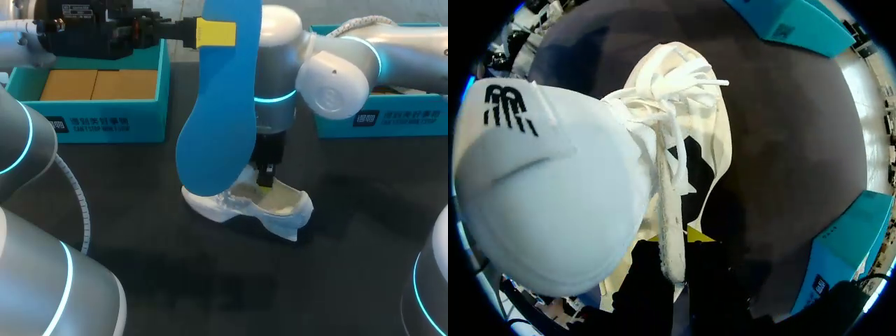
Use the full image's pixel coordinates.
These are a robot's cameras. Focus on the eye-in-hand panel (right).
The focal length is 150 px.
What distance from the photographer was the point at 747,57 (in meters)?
0.171

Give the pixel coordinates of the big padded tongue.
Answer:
(539, 182)

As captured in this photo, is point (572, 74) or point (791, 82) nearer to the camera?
point (791, 82)

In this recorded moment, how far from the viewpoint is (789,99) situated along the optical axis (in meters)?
0.173

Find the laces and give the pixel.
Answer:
[665,98]

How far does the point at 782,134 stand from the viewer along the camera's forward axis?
7.05 inches

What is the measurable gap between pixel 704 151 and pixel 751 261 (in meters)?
0.201

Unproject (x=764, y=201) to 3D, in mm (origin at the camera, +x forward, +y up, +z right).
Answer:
(189, -44, 122)

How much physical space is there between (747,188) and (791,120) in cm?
13.4

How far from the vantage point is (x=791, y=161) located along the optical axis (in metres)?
0.181

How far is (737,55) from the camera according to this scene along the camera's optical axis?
17.2 cm

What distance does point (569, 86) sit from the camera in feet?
0.629

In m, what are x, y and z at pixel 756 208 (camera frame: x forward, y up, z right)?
(0.190, -0.052, 0.109)

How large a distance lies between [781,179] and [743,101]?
128mm

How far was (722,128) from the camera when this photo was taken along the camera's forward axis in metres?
0.171

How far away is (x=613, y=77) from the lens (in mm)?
187

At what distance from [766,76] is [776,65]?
4.5 centimetres
